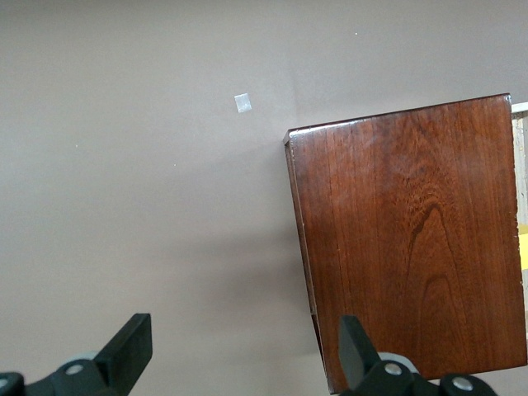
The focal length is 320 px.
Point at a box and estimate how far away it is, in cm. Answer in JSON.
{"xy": [412, 239], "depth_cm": 38.1}
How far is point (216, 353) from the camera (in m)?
0.63
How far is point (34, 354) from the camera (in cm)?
63.0
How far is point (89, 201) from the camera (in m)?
0.59
